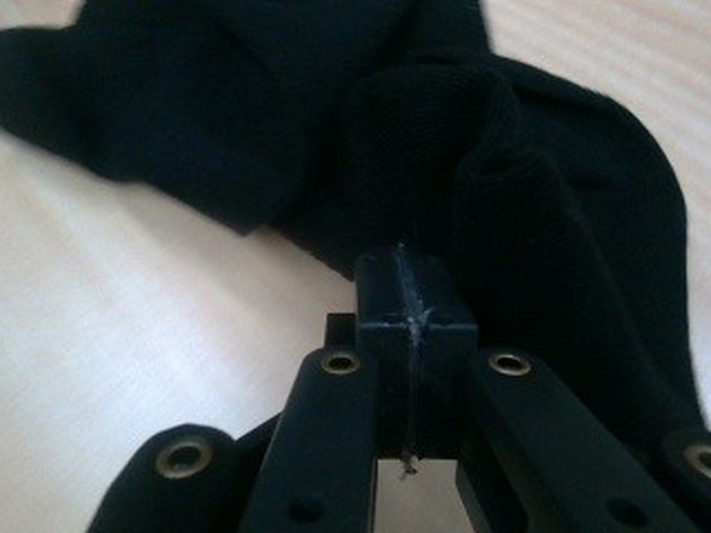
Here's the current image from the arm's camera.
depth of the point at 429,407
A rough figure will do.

8 cm

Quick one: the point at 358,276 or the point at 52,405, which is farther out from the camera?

The point at 52,405

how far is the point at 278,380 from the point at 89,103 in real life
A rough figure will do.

10 cm

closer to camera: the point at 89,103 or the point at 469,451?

The point at 469,451

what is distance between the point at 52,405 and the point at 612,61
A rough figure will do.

18 cm

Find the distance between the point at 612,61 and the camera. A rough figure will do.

14 cm

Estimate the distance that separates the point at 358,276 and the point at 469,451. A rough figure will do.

4 cm

